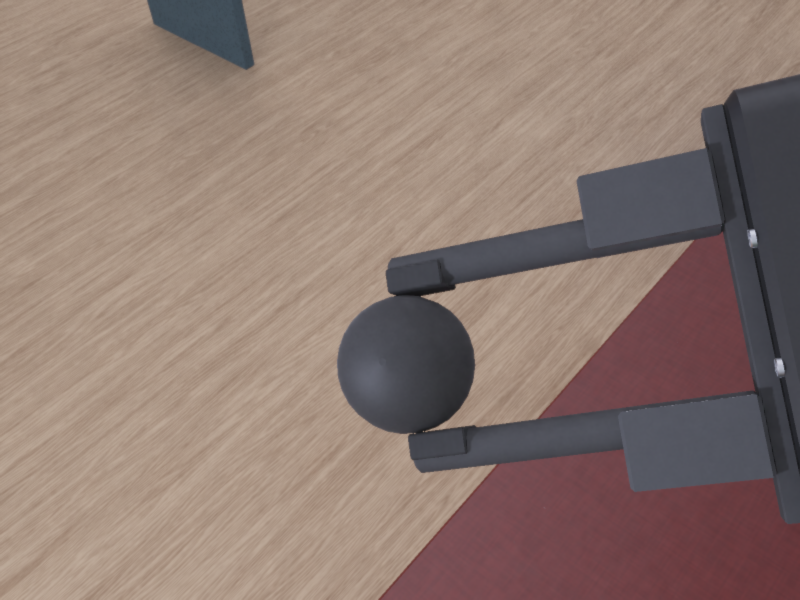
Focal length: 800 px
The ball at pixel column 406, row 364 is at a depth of 22.8 cm.
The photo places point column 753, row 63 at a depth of 210.9 cm.
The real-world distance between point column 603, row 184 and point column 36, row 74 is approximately 232.3 cm.
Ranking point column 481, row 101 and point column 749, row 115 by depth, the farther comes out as point column 481, row 101.
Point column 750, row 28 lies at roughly 222.7 cm from the camera.
